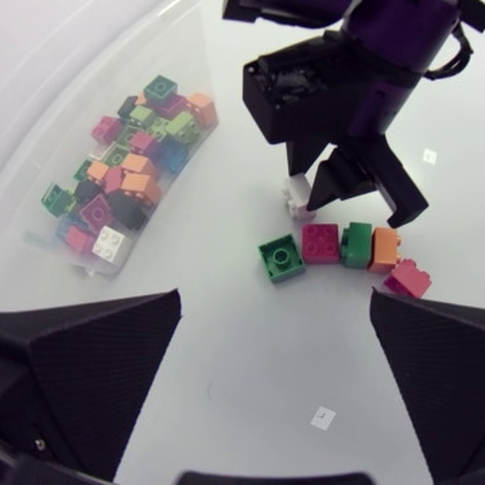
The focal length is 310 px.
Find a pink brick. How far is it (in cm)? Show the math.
Location: (321, 248)
Edge pixels: (320, 224), (320, 263)
Size in pixels = 263 - 224 = 39 px
True size ≈ 3.4 cm
Distance = focal length * true size / size in pixels = 310 * 3.4 / 39 = 27.0 cm
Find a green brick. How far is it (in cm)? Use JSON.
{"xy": [279, 251], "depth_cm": 25.9}
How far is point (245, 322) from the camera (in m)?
0.257
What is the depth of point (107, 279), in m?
0.289
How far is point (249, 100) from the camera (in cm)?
16.2
